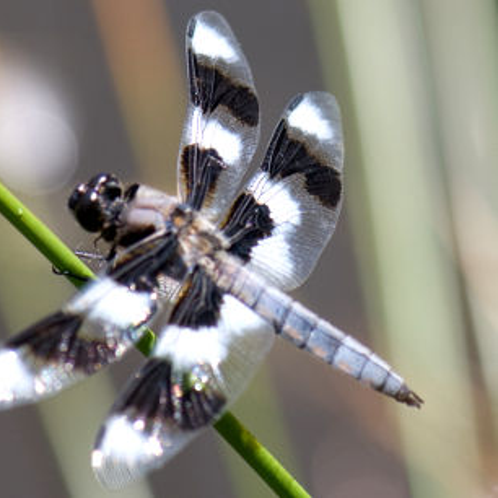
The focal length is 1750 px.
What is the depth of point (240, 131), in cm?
23.2
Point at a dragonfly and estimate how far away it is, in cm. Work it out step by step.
Location: (194, 272)
Opposite edges: (93, 467), (311, 93)
Apparent size = sqrt((311 - 93)^2 + (467 - 93)^2) = 433 px
True size: about 5.4 cm
Distance from the camera = focal length * true size / apparent size = 1750 * 5.4 / 433 = 21.8 cm
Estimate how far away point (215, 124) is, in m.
0.23
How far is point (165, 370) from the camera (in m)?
0.20
